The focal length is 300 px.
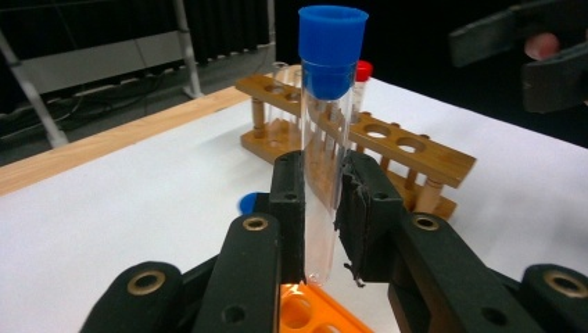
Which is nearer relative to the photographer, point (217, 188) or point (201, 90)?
point (217, 188)

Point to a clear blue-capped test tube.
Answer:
(326, 139)

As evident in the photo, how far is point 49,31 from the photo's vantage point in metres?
1.462

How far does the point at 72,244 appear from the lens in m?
0.259

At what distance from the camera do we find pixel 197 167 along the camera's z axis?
345mm

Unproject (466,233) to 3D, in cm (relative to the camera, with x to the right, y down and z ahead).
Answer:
(16.0, 6.2, 27.5)

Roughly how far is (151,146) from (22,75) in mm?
1333

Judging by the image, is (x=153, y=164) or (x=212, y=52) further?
(x=212, y=52)

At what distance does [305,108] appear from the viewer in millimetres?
71

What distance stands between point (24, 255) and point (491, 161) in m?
0.486

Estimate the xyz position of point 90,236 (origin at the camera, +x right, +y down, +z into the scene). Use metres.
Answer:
(-0.180, 0.062, 0.266)

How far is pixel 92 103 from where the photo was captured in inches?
70.11

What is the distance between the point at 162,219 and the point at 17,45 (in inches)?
67.56

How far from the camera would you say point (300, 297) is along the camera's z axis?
6.85 inches

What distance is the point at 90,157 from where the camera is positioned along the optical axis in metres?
0.390

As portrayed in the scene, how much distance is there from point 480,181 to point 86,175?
0.439 meters

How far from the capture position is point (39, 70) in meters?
1.300
